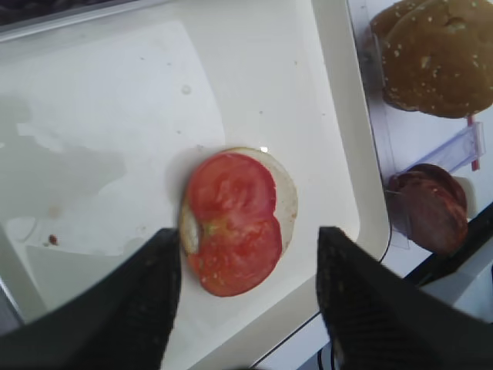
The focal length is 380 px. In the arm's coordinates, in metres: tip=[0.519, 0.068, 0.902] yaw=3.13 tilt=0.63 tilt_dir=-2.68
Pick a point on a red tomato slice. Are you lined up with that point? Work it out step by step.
Red tomato slice: at (235, 260)
Spot straight below the gripper: (135, 198)
Gap right in the image ≈ 0.054 m
Gap up in the image ≈ -0.042 m
Image right, in the arm's axes = (cos(yaw), sin(yaw)) = (cos(3.13), sin(3.13)) = (-1.000, 0.012)
Image up, in the arm's axes = (-sin(yaw), cos(yaw)) = (-0.012, -1.000)
Move = gap right × image right + gap up × image up = 0.054 × (-1.000, 0.012) + (-0.042) × (-0.012, -1.000) = (-0.053, 0.043) m
New position = tip + move = (0.519, 0.068) + (-0.053, 0.043) = (0.466, 0.111) m
Distance to move = √((-0.053)² + 0.043²) = 0.068 m
Lined up (within 0.02 m)? 0.068 ≥ 0.02, so no
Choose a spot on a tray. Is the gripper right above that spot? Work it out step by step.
Tray: at (117, 102)
Spot straight below the gripper: (135, 198)
Gap right in the image ≈ -0.009 m
Gap up in the image ≈ 0.055 m
Image right, in the arm's axes = (cos(yaw), sin(yaw)) = (cos(3.13), sin(3.13)) = (-1.000, 0.012)
Image up, in the arm's axes = (-sin(yaw), cos(yaw)) = (-0.012, -1.000)
Move = gap right × image right + gap up × image up = -0.009 × (-1.000, 0.012) + 0.055 × (-0.012, -1.000) = (0.008, -0.055) m
New position = tip + move = (0.519, 0.068) + (0.008, -0.055) = (0.527, 0.013) m
Distance to move = √(0.008² + (-0.055)²) = 0.056 m
Lined up (within 0.02 m)? 0.056 ≥ 0.02, so no
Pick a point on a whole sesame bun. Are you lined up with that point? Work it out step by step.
Whole sesame bun: at (435, 42)
Spot straight below the gripper: (135, 198)
Gap right in the image ≈ 0.176 m
Gap up in the image ≈ 0.094 m
Image right, in the arm's axes = (cos(yaw), sin(yaw)) = (cos(3.13), sin(3.13)) = (-1.000, 0.012)
Image up, in the arm's axes = (-sin(yaw), cos(yaw)) = (-0.012, -1.000)
Move = gap right × image right + gap up × image up = 0.176 × (-1.000, 0.012) + 0.094 × (-0.012, -1.000) = (-0.177, -0.092) m
New position = tip + move = (0.519, 0.068) + (-0.177, -0.092) = (0.342, -0.024) m
Distance to move = √((-0.177)² + (-0.092)²) = 0.199 m
Lined up (within 0.02 m)? 0.199 ≥ 0.02, so no
